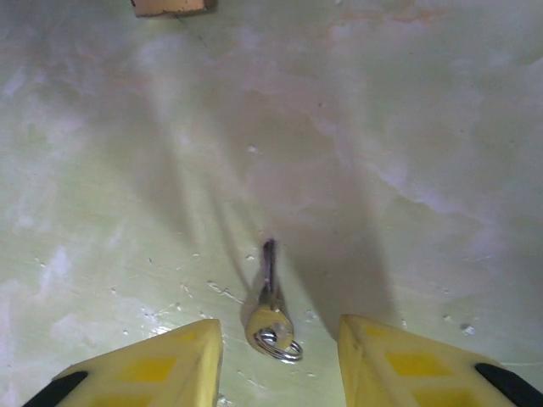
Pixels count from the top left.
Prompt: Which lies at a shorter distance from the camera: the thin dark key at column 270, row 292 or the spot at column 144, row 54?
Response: The thin dark key at column 270, row 292

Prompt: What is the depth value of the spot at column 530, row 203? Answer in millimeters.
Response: 87 millimeters

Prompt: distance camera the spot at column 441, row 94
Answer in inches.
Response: 3.8 inches

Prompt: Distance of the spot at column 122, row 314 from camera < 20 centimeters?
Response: Yep

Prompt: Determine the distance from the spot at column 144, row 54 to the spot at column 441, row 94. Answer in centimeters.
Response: 10.7 centimeters

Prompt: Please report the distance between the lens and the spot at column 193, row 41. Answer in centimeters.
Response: 12.2 centimeters

